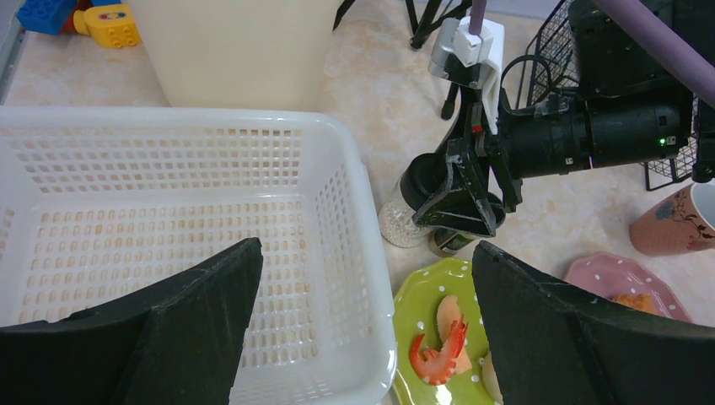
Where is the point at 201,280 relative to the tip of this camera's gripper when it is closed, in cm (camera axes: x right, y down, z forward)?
(-4.4, 0.2, -5.1)

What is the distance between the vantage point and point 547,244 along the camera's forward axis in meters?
0.487

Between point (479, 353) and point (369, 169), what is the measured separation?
9.86 inches

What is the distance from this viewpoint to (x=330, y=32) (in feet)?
1.220

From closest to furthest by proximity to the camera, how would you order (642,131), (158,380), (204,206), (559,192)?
(158,380), (642,131), (204,206), (559,192)

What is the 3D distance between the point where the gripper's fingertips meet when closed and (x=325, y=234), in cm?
23.2

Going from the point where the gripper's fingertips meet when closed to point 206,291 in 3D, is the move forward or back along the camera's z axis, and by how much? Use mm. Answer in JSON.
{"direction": "back", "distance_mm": 51}

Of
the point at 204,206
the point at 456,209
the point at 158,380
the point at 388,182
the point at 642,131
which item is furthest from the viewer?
the point at 388,182

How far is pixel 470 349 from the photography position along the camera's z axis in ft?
1.268

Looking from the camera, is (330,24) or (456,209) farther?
(330,24)

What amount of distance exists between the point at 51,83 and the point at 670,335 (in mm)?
579

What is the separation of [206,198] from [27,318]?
180mm

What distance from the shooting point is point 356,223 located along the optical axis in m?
0.323

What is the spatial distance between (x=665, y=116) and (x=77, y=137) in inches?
17.56

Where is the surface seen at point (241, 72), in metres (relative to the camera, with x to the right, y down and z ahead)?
(-0.121, -0.129, 0.360)

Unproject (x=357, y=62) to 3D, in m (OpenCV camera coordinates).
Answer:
(-0.008, -0.217, 0.563)

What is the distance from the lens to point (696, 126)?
0.219 metres

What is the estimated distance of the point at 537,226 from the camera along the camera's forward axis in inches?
19.54

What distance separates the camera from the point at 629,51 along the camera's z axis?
0.208 meters

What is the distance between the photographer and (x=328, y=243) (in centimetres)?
37.0

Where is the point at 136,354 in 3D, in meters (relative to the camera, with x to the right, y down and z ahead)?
(-0.043, 0.029, 0.069)

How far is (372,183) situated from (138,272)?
0.273 meters

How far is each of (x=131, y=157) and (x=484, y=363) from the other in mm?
403

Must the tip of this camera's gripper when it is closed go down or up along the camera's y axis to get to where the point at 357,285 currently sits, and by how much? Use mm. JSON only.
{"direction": "down", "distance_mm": 51}

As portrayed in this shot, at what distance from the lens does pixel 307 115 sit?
35.7cm

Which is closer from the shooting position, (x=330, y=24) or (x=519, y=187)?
(x=519, y=187)

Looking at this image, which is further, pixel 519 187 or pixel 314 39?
pixel 314 39
